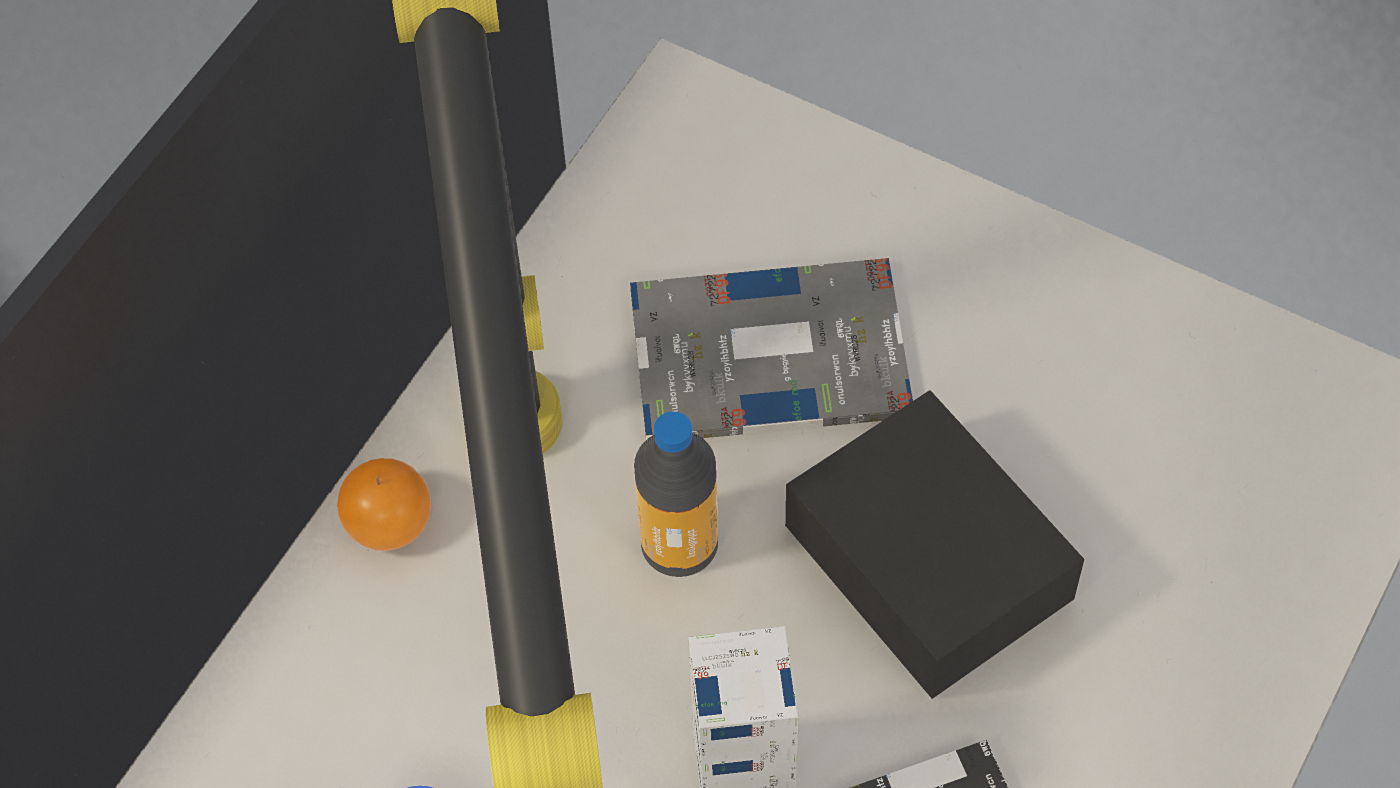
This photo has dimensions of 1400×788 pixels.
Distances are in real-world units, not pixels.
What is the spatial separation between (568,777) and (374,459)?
60.7 cm

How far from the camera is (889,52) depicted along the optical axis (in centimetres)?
355.6

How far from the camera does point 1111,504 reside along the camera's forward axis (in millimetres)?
2105

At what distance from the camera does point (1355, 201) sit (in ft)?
11.173

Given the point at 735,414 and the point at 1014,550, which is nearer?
the point at 1014,550

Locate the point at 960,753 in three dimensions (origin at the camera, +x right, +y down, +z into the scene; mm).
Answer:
(209, 289, 1978)

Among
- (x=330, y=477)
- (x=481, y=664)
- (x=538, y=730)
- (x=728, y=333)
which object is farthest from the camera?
(x=330, y=477)

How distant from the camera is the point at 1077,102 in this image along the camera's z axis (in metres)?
3.503

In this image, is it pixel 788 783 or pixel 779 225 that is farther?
pixel 779 225

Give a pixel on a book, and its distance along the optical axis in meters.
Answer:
(771, 348), 2.177 meters

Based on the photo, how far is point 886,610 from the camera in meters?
1.992

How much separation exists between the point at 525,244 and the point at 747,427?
0.938 feet

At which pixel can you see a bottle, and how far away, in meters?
(676, 498), 1.960 meters

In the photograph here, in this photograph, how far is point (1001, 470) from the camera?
203.8 centimetres

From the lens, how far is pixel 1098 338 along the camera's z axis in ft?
7.189

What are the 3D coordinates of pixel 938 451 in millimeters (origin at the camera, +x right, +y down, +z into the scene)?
(199, 48, 2049)

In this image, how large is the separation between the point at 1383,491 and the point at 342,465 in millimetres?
1021

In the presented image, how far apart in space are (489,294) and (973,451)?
0.600m

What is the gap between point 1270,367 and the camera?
2.172 m
